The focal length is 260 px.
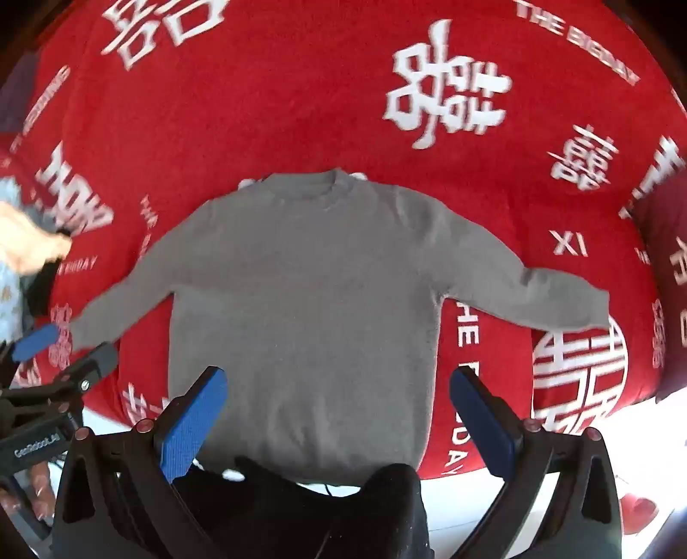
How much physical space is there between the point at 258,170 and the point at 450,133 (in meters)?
0.34

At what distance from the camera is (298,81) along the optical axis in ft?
0.92

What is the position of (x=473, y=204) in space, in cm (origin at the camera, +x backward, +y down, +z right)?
(-45.4, -17.4, 26.5)

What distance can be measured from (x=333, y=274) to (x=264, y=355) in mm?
154

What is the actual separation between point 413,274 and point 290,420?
0.914ft

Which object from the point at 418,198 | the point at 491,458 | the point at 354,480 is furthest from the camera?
the point at 418,198

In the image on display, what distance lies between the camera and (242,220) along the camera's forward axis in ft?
1.36

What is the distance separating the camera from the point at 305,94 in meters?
0.30

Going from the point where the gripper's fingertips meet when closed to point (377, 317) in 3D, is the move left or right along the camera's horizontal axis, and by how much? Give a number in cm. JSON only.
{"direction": "right", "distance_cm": 5.4}

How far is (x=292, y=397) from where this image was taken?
34.1 cm

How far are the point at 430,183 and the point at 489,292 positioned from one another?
0.746 feet

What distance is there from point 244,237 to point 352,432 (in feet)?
1.12

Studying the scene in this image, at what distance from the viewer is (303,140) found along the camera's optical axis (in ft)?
1.24

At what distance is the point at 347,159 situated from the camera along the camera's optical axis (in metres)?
0.41

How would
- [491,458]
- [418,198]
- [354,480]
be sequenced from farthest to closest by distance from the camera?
[418,198] > [354,480] > [491,458]

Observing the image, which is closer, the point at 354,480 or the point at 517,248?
the point at 354,480

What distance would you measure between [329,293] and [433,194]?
27.3 centimetres

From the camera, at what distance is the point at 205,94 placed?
0.28 metres

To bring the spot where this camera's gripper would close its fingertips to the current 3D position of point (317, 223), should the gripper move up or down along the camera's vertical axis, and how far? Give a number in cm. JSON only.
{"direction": "up", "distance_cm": 14.8}

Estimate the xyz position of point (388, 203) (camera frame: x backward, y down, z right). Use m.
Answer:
(-0.428, -0.151, 0.085)

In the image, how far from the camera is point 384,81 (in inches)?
11.02

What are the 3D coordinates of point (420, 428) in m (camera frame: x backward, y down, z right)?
(-0.343, 0.199, 0.121)

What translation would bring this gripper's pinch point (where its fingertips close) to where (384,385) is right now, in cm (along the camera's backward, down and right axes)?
(-22.1, 9.1, 6.2)

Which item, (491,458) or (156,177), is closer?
(491,458)

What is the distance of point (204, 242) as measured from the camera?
40.1cm

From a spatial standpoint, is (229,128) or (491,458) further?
(229,128)

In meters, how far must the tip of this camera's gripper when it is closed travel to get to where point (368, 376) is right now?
0.24
